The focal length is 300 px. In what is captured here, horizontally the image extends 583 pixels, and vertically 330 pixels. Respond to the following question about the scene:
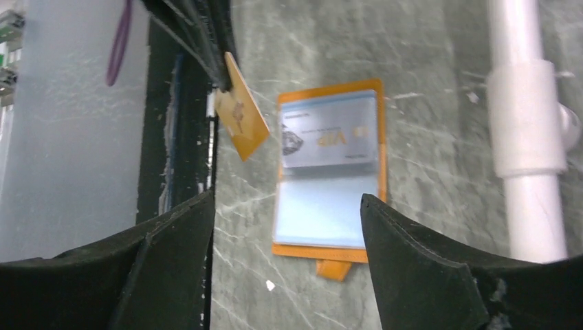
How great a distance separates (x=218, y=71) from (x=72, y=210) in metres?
0.413

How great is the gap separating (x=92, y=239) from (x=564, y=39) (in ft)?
1.820

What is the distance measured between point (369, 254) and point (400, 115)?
0.161 meters

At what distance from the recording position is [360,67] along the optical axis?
0.279m

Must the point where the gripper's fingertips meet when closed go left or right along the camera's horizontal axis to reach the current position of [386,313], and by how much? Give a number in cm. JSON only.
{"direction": "right", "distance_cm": 3.8}

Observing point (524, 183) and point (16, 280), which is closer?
point (16, 280)

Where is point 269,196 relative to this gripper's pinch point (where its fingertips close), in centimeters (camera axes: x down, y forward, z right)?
(1.4, 15.4, -2.2)

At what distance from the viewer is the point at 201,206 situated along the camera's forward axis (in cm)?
13.0

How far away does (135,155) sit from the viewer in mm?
396

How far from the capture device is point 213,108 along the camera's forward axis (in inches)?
13.85

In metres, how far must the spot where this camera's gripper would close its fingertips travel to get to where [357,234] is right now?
0.117

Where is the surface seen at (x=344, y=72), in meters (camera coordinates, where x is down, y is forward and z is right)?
(-0.087, 0.286, 0.045)

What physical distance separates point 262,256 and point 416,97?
20.6 cm

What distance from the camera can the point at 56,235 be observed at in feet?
1.490

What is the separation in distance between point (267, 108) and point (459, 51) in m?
0.184

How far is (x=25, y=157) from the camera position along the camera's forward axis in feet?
1.733

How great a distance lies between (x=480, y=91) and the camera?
0.233 metres

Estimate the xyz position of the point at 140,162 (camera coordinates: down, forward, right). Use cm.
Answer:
(-0.1, 38.8, -20.4)

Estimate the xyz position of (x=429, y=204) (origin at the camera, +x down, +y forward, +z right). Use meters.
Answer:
(0.033, 0.239, 0.106)

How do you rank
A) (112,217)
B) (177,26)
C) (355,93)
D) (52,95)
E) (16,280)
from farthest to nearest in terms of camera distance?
(52,95), (112,217), (355,93), (177,26), (16,280)

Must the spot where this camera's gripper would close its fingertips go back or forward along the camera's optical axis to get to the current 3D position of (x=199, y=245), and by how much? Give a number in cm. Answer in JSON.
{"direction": "back", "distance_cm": 2.2}

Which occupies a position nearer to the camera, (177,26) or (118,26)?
(177,26)

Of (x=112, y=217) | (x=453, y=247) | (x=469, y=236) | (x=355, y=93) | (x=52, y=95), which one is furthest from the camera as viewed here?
(x=52, y=95)

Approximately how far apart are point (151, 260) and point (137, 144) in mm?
356

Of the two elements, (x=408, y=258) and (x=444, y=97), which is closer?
(x=408, y=258)

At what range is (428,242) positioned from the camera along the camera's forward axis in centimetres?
8.5

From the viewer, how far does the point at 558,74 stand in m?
0.214
